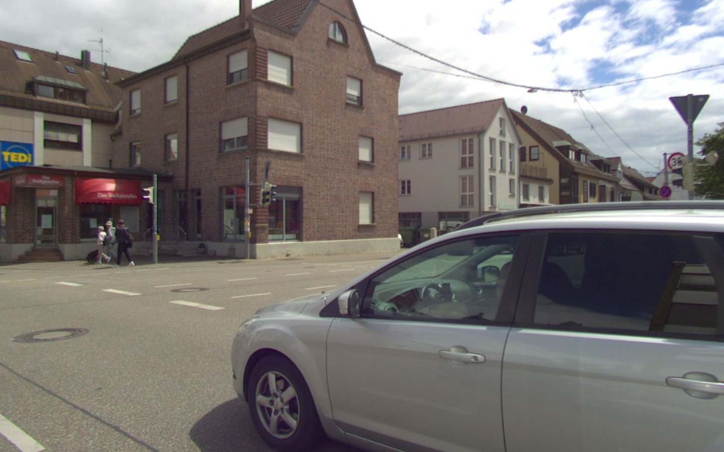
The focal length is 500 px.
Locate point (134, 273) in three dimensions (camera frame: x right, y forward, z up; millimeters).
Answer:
(-7504, 16372, -1515)

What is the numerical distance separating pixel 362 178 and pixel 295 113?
5510 mm

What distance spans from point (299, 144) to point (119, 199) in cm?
857

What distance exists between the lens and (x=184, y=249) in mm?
23074

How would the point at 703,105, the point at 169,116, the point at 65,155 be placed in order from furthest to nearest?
the point at 65,155, the point at 169,116, the point at 703,105

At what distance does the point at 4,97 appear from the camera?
3271 cm

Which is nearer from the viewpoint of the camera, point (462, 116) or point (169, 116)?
point (169, 116)

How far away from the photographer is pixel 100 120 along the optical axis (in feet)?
124

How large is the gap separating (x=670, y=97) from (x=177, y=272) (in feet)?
47.9

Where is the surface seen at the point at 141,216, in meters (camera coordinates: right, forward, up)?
(-10.89, 24.47, 0.47)

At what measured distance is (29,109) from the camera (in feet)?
111

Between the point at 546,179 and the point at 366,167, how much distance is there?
23.4 m

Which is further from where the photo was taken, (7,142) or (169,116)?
(7,142)

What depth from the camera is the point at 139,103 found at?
91.5 feet

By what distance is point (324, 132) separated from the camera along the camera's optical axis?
24.5m

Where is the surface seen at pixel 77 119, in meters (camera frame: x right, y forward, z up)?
(-21.16, 36.40, 7.70)

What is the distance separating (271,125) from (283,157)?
148 cm

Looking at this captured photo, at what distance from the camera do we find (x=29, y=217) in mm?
21875

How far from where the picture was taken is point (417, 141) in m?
38.1

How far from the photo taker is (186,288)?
38.7 feet

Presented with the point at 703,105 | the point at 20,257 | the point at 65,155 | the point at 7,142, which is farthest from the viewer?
the point at 65,155

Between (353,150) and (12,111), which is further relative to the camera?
(12,111)

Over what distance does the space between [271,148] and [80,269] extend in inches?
351
